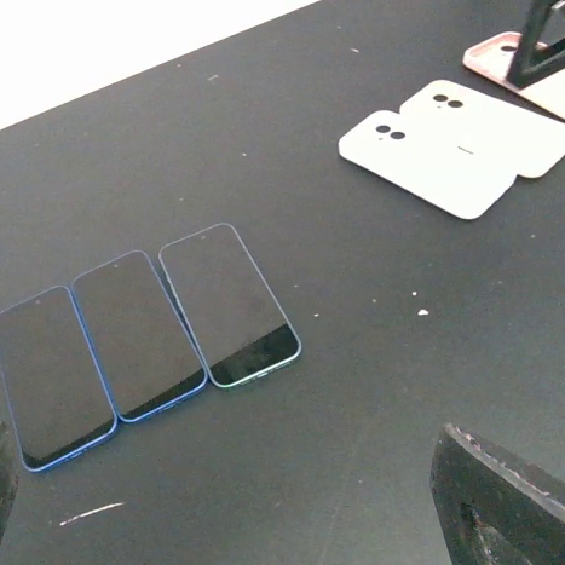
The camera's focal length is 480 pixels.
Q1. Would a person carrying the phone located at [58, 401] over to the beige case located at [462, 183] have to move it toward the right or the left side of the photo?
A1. Right.

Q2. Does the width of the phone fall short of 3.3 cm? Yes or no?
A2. No.

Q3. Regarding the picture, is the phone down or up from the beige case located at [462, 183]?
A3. Down.

